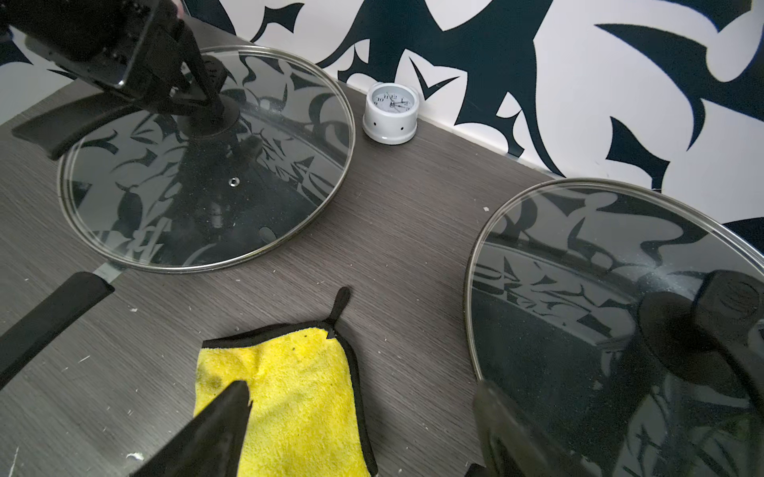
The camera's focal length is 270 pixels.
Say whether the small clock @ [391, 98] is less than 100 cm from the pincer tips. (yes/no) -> Yes
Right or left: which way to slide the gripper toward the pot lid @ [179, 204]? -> Left
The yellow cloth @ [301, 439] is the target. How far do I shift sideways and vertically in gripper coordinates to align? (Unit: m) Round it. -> Left: 0.06 m; down: 0.15 m
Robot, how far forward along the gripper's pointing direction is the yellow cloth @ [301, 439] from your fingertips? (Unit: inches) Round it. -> 3 in
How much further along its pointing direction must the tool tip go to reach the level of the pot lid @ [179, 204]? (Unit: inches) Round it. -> 7 in
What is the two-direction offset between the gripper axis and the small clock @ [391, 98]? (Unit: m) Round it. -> Right: 0.03 m; up: 0.09 m
